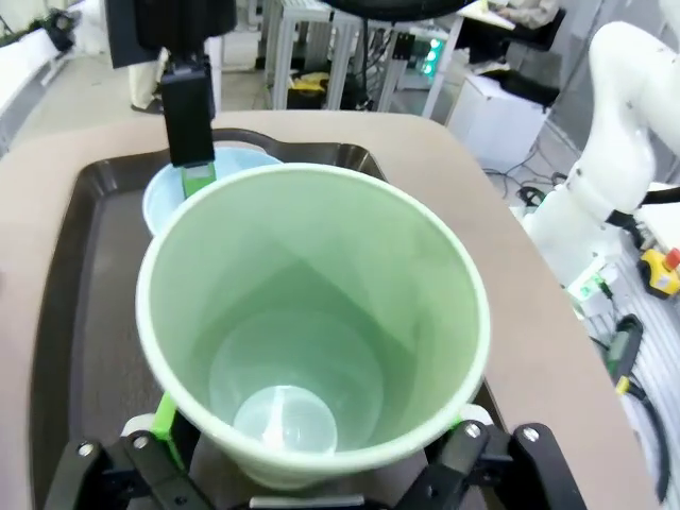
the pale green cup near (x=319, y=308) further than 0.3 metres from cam Nope.
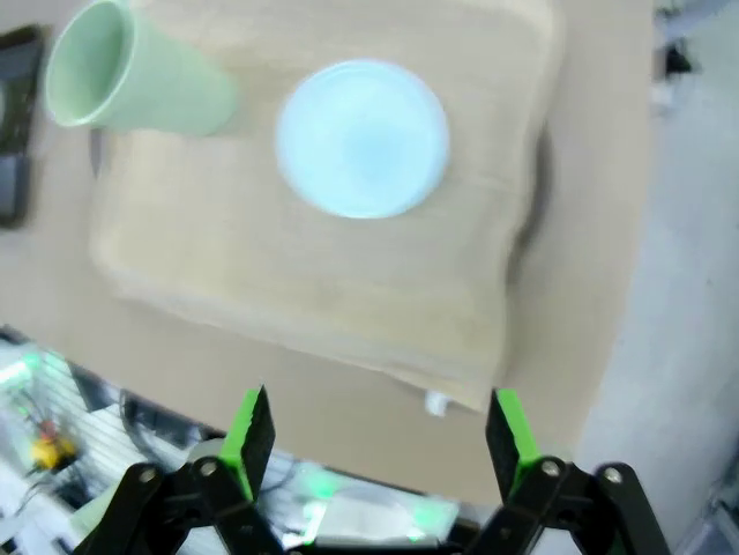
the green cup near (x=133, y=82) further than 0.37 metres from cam Nope.
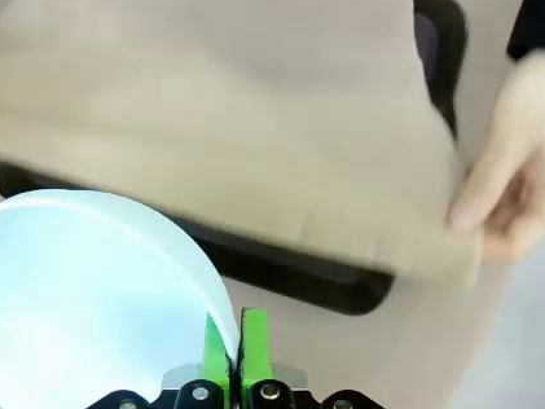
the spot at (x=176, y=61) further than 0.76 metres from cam Nope.
